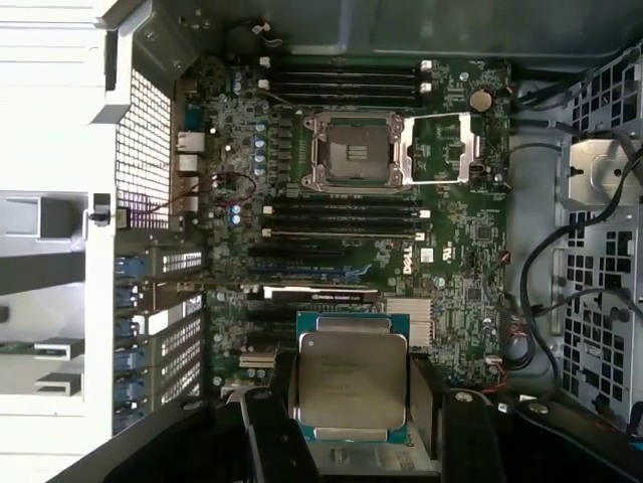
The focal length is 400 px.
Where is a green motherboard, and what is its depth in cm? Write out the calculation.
Pixel: (356, 198)
Edge pixels: (198, 224), (505, 220)
Apparent span = √((505 − 198)² + (224 − 220)²) = 307 px
True span ≈ 29.2 cm
Distance from the camera = focal length × true span / apparent span = 400 × 29.2 / 307 = 38.0 cm
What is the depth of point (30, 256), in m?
0.329
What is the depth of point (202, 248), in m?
0.373
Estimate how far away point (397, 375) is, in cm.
15.7
